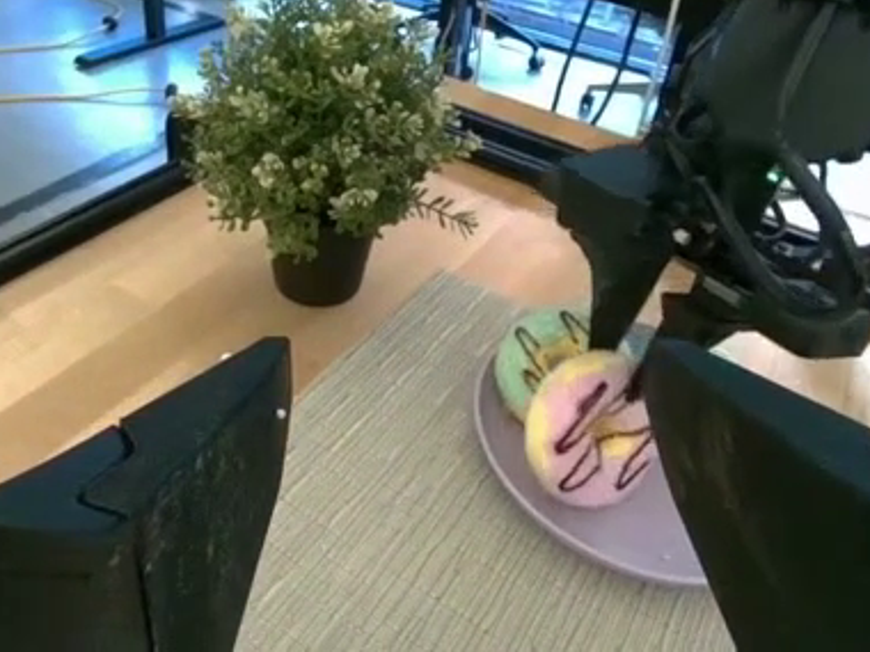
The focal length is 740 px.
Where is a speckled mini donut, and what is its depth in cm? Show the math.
Location: (543, 342)
Endpoints: (501, 392), (571, 313)
Size in pixels = sqrt((571 - 501)^2 + (392 - 313)^2) = 106 px
True size ≈ 6.6 cm
Distance = focal length * true size / size in pixels = 740 * 6.6 / 106 = 46.1 cm
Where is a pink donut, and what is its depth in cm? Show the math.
Location: (589, 433)
Endpoints: (567, 359), (603, 503)
Size in pixels = sqrt((603 - 567)^2 + (503 - 359)^2) = 148 px
True size ≈ 8.1 cm
Distance = focal length * true size / size in pixels = 740 * 8.1 / 148 = 40.5 cm
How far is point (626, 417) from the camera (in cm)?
40.6
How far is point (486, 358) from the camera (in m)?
0.479
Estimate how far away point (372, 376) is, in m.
0.485
